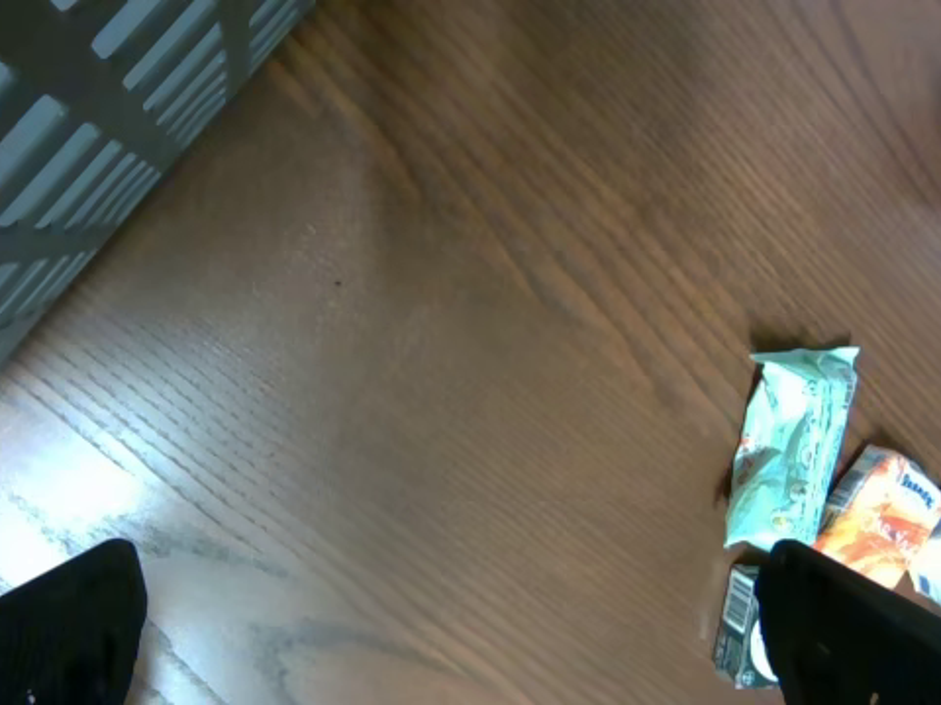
What is the separation between the fingertips and the teal packet at 789,441? (Unit: cm) Tell me briefly. Answer: Estimated at 30.0 centimeters.
